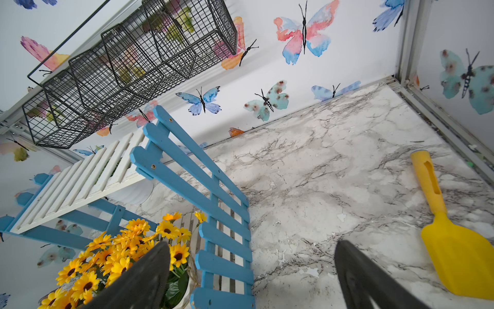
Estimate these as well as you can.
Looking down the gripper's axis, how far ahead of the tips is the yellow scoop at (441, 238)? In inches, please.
about 4.3 in
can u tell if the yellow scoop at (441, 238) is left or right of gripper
right
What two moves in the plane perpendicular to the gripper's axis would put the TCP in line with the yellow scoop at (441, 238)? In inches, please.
10.9 in right / 4.9 in down
